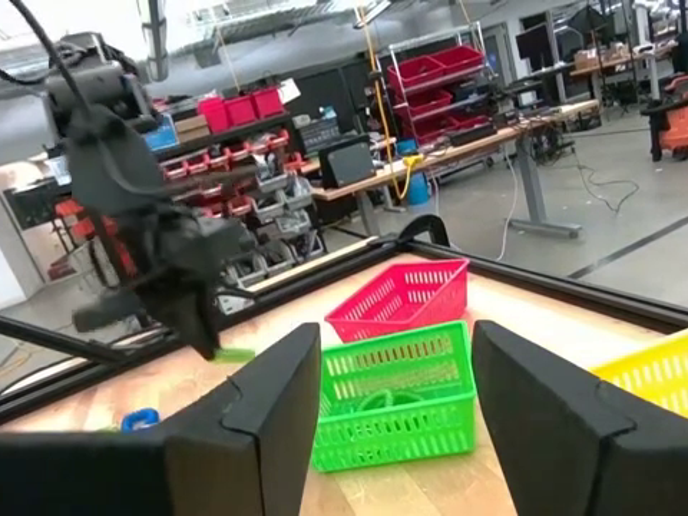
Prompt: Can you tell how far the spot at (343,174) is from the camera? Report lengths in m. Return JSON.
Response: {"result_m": 2.426}

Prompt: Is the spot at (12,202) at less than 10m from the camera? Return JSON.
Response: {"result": true}

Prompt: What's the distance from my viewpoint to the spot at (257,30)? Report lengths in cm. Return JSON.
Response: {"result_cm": 474.1}

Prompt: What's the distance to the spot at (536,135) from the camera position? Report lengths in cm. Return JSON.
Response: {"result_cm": 275.5}

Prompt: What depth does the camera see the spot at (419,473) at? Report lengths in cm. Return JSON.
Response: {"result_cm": 33.1}

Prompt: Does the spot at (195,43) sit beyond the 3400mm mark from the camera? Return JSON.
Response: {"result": true}

